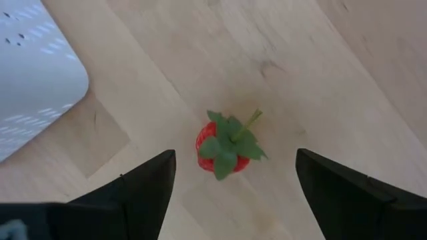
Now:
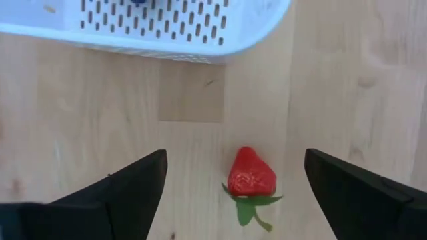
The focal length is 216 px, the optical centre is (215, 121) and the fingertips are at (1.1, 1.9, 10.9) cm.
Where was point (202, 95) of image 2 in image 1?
[98, 131]
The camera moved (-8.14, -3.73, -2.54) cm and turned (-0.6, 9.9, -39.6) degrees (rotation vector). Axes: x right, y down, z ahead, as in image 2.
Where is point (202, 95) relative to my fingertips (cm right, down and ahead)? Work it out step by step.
Match in image 1: (98, 131)
Lens distortion: small
With the camera's turn undone = (98, 131) rotated by (0.6, -9.9, 39.6) degrees = (72, 31)
Parallax in x = 72 − 202 = -130 px
Pixels from centre = 72 − 215 = -143 px
Depth = (focal length × move right − pixels from centre × move ahead) / parallax = (216 × (-8.14) − (-143) × (-2.54)) / (-130) = (-1758.24 − 363.22) / (-130) = -2121.46 / (-130) = 16.3 cm
Right of the camera = (x − centre x) × depth / focal length = (202 − 215) × 16.3 / 216 = -1.0 cm
Down from the camera = (y − centre y) × depth / focal length = (95 − 121) × 16.3 / 216 = -2.0 cm
Offset = (right, down, depth) − fingertips = (-1.0, -2.0, 16.3) − (1.1, 1.9, 10.9) = (-2.1, -3.9, 5.4) cm
Would closing now pinch that exact spot? no
